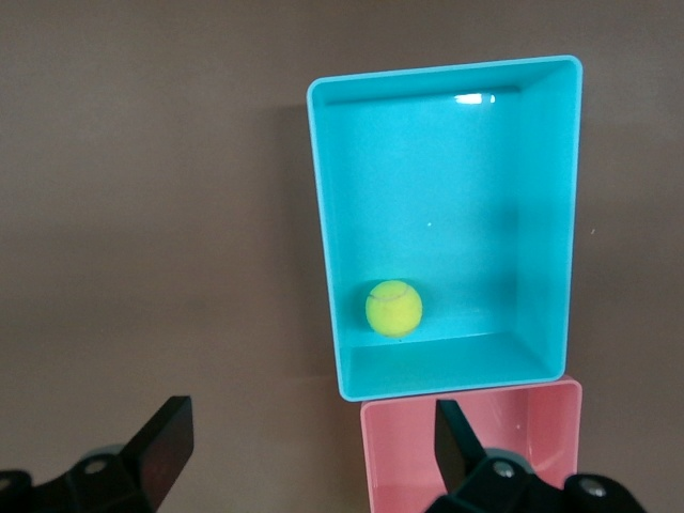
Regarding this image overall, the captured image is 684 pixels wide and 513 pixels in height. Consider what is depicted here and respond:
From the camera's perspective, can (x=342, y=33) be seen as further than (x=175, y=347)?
No

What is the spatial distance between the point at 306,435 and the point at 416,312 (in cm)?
24.3

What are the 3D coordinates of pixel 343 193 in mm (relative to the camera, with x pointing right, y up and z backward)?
(-1, 75, -485)

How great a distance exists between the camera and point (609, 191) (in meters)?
0.491

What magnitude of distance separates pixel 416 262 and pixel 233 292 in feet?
0.747

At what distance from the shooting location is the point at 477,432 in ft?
1.846

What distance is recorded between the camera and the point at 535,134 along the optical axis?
0.439 meters

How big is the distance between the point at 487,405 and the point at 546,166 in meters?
0.320

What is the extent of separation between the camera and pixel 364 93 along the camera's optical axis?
1.373 feet

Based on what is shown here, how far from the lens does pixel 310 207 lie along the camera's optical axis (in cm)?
48.8

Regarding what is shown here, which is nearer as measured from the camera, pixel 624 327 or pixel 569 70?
pixel 569 70

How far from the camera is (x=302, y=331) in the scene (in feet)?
1.726

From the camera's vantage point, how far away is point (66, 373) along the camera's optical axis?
1.745 feet

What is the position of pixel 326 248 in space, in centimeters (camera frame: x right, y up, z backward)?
(-1.8, 0.9, -40.0)

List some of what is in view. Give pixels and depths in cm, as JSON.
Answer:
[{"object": "tennis ball", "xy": [393, 308], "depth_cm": 46.2}, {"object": "pink bin", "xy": [406, 460], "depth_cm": 57.0}, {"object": "blue bin", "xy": [449, 192], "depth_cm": 48.7}]

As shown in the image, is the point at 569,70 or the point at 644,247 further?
the point at 644,247

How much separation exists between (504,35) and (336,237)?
0.289 meters

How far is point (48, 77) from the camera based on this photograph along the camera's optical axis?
44.6cm
